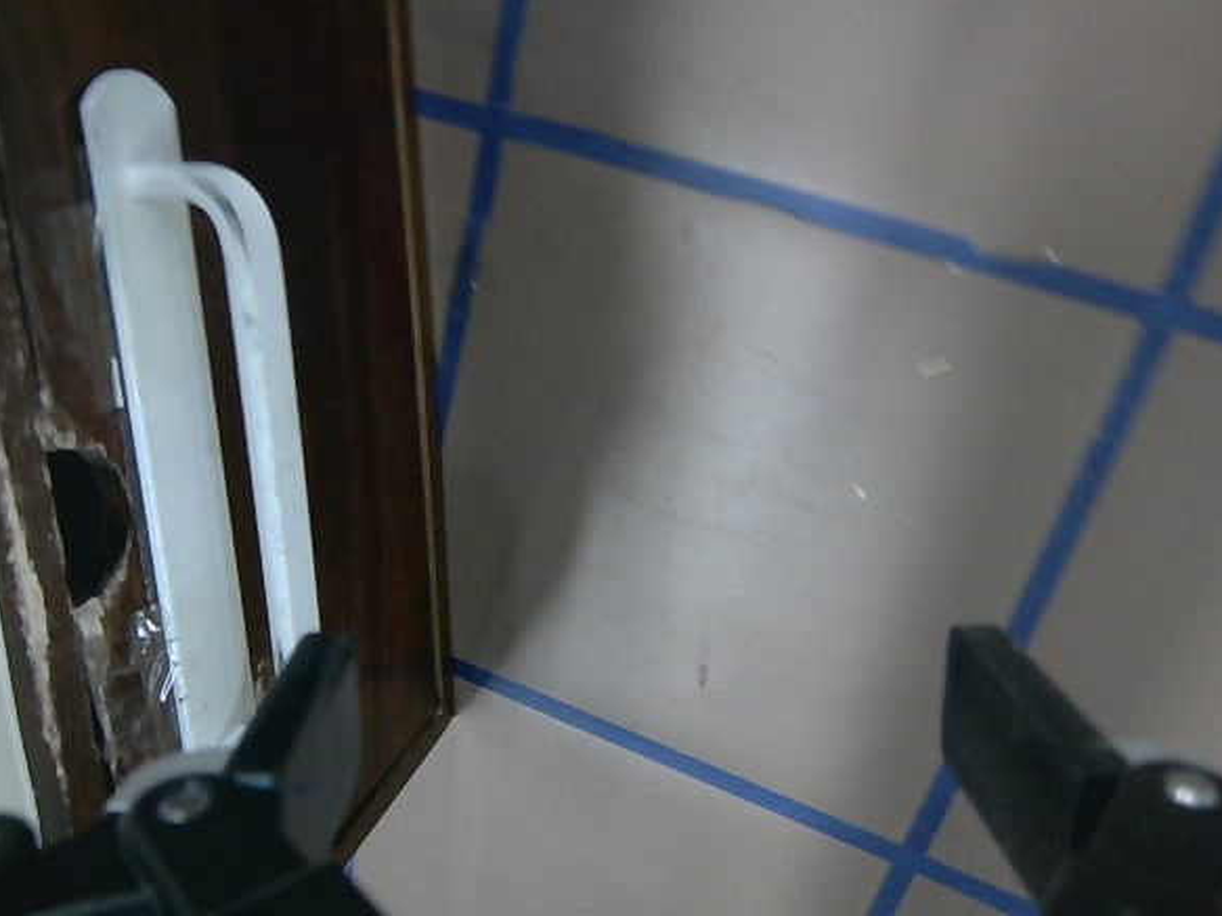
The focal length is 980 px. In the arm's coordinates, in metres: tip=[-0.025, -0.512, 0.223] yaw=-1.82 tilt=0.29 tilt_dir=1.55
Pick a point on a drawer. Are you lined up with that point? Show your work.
Drawer: at (340, 162)
Where the gripper would land: (787, 360)
Error right in the picture: about -0.142 m
Error up in the picture: about 0.074 m
Picture right, in the arm's axes = (cos(yaw), sin(yaw)) = (cos(-1.82), sin(-1.82)) = (-0.247, -0.969)
Picture up, in the arm's axes = (-sin(yaw), cos(yaw)) = (0.969, -0.247)
Move = error right * picture right + error up * picture up = -0.142 * (-0.247, -0.969) + 0.074 * (0.969, -0.247) = (0.107, 0.119) m
New position = tip + move = (-0.025, -0.512) + (0.107, 0.119) = (0.082, -0.393) m
Length of the move = sqrt(0.107^2 + 0.119^2) = 0.160 m
Lined up (within 0.02 m)? 0.160 >= 0.02, so no
